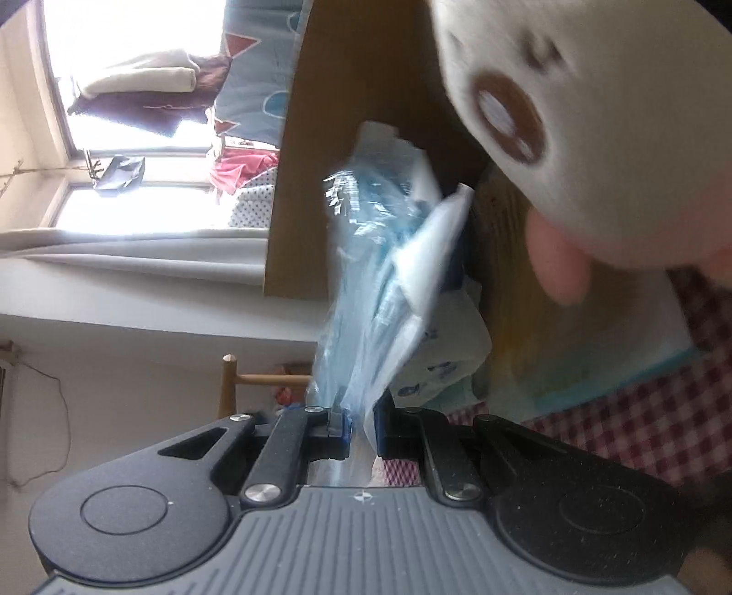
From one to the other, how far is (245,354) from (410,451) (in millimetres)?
1389

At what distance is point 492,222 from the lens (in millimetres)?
158

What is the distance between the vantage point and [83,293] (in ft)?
3.483

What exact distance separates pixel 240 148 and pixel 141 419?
1717mm

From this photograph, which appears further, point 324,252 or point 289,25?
point 289,25

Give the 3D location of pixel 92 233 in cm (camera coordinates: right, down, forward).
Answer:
(-116.4, -33.9, 110.0)

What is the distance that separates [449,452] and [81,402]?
1844 mm

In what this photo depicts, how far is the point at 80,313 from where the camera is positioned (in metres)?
1.035

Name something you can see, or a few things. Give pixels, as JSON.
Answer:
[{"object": "plush toy", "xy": [595, 128]}]

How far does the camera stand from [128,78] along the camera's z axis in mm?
875

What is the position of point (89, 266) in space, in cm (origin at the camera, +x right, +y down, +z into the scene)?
(-114.5, -19.4, 108.4)

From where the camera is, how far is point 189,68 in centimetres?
97.9

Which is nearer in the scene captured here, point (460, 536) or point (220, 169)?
point (460, 536)

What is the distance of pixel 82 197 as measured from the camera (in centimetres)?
183.4

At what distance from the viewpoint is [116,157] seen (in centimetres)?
156.2

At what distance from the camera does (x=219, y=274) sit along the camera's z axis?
3.862 feet

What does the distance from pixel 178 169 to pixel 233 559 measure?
2742 millimetres

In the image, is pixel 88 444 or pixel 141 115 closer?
pixel 141 115
